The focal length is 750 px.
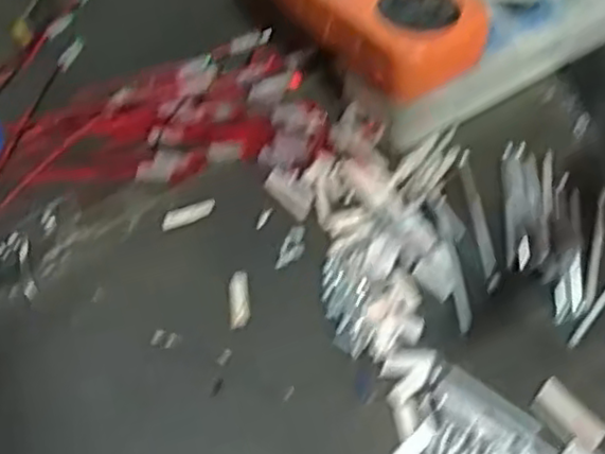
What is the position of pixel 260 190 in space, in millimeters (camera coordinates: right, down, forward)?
(-23, -19, 393)

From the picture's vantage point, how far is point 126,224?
1.272 ft

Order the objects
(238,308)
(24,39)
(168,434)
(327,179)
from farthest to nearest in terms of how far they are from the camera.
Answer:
(24,39), (327,179), (238,308), (168,434)

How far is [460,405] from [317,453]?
2.53 inches

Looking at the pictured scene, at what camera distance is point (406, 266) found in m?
0.368

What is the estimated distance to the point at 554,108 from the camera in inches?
16.90

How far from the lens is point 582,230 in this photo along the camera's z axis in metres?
0.375

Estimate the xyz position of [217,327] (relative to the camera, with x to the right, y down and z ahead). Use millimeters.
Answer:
(-40, 47, 348)

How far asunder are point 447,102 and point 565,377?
160 mm

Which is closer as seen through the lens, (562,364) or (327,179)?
(562,364)

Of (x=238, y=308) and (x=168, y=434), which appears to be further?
(x=238, y=308)

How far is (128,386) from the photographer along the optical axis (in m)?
0.333

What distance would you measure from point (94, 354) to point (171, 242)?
0.069 m

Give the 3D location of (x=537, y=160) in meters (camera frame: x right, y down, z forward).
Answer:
(0.126, -0.036, 0.404)

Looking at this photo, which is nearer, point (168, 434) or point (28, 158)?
point (168, 434)

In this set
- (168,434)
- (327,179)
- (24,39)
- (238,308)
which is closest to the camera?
(168,434)

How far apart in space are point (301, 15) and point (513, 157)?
0.460 ft

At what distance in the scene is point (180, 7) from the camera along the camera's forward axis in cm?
62.8

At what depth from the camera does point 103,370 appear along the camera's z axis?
337mm

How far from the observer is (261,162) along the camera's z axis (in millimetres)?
404

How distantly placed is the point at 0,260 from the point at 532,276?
26.2 centimetres

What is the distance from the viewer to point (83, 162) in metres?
0.411

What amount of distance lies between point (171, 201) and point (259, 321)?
8.6cm
